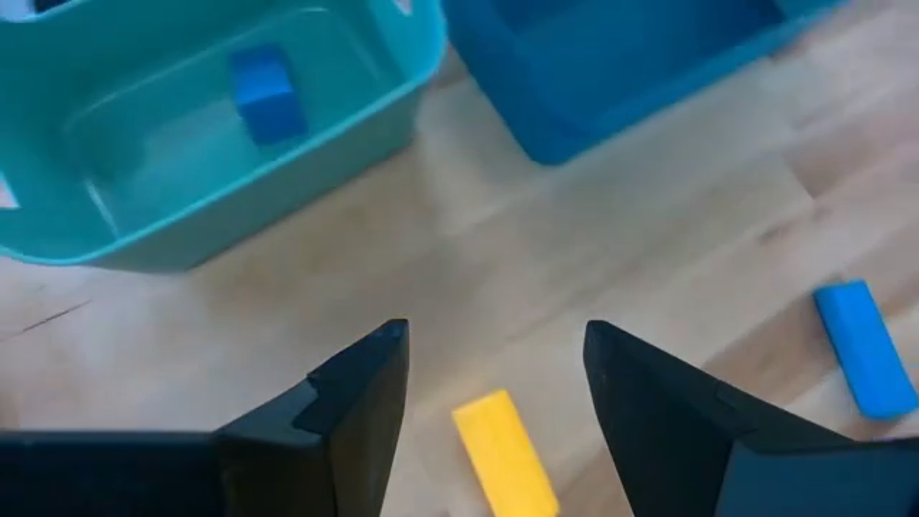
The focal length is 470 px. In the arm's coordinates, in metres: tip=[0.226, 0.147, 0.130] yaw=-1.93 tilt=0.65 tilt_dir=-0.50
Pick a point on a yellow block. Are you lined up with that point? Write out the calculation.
Yellow block: at (498, 447)
Going straight down, the gripper lands at: (454, 377)
Gap right in the image ≈ 0.019 m
Gap up in the image ≈ -0.033 m
Image right, in the arm's axes = (cos(yaw), sin(yaw)) = (cos(-1.93), sin(-1.93)) = (-0.352, -0.936)
Image up, in the arm's axes = (-sin(yaw), cos(yaw)) = (0.936, -0.352)
Move = gap right × image right + gap up × image up = 0.019 × (-0.352, -0.936) + (-0.033) × (0.936, -0.352) = (-0.038, -0.006) m
Goal = tip + move = (0.226, 0.147) + (-0.038, -0.006) = (0.188, 0.141) m
Distance to move = √((-0.038)² + (-0.006)²) = 0.038 m
Lined up (within 0.02 m)? 0.038 ≥ 0.02, so no
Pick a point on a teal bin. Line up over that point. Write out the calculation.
Teal bin: at (145, 184)
Going straight down, the gripper lands at: (454, 377)
Gap right in the image ≈ -0.171 m
Gap up in the image ≈ 0.103 m
Image right, in the arm's axes = (cos(yaw), sin(yaw)) = (cos(-1.93), sin(-1.93)) = (-0.352, -0.936)
Image up, in the arm's axes = (-sin(yaw), cos(yaw)) = (0.936, -0.352)
Move = gap right × image right + gap up × image up = -0.171 × (-0.352, -0.936) + 0.103 × (0.936, -0.352) = (0.157, 0.124) m
Goal = tip + move = (0.226, 0.147) + (0.157, 0.124) = (0.383, 0.271) m
Distance to move = √(0.157² + 0.124²) = 0.200 m
Already lined up (within 0.02 m)? 0.200 ≥ 0.02, so no
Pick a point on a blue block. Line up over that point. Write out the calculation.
Blue block: at (882, 388)
Going straight down, the gripper lands at: (454, 377)
Gap right in the image ≈ 0.240 m
Gap up in the image ≈ -0.007 m
Image right, in the arm's axes = (cos(yaw), sin(yaw)) = (cos(-1.93), sin(-1.93)) = (-0.352, -0.936)
Image up, in the arm's axes = (-sin(yaw), cos(yaw)) = (0.936, -0.352)
Move = gap right × image right + gap up × image up = 0.240 × (-0.352, -0.936) + (-0.007) × (0.936, -0.352) = (-0.091, -0.222) m
Goal = tip + move = (0.226, 0.147) + (-0.091, -0.222) = (0.135, -0.075) m
Distance to move = √((-0.091)² + (-0.222)²) = 0.240 m
Already lined up (within 0.02 m)? 0.240 ≥ 0.02, so no
